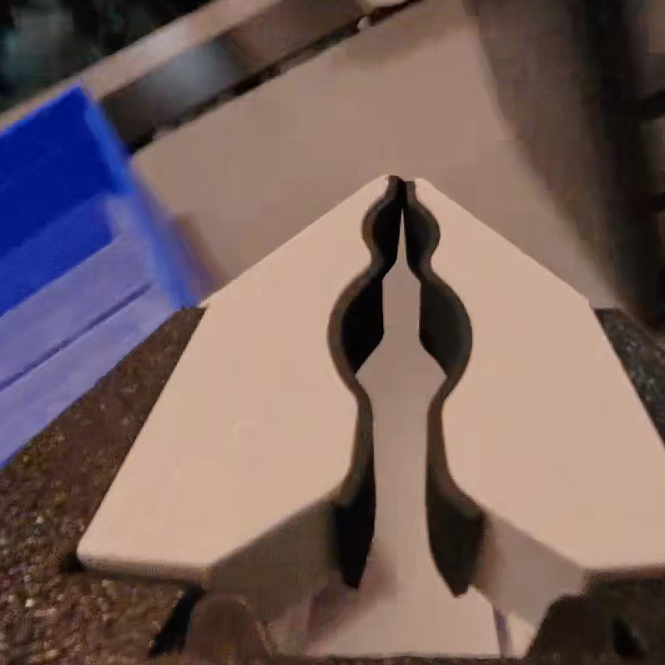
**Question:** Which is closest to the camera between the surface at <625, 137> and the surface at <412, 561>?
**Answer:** The surface at <625, 137> is closer to the camera.

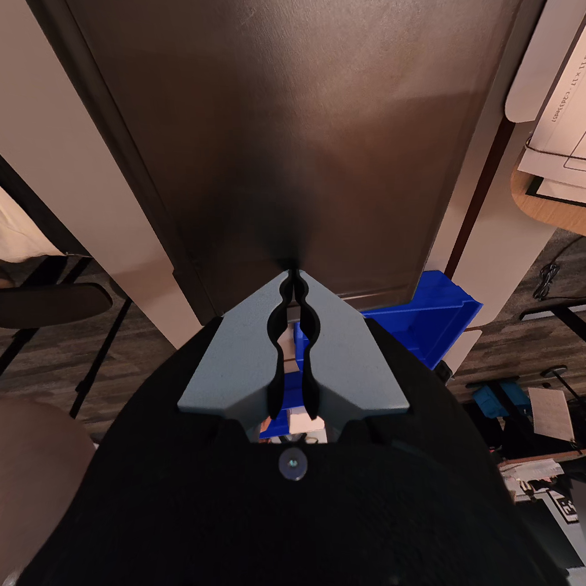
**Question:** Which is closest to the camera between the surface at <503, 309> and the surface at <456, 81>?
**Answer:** The surface at <456, 81> is closer to the camera.

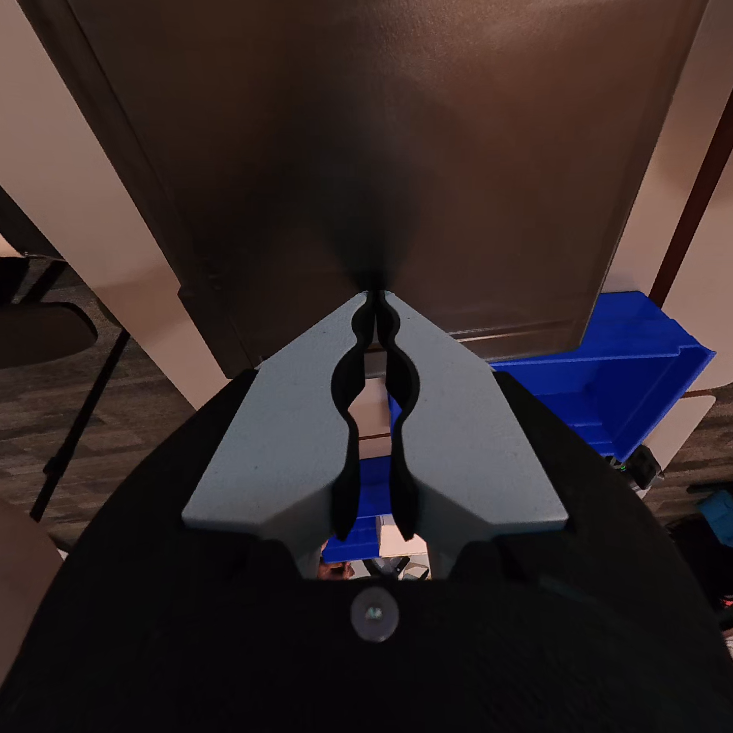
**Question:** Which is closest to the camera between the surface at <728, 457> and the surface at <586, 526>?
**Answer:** The surface at <586, 526> is closer to the camera.

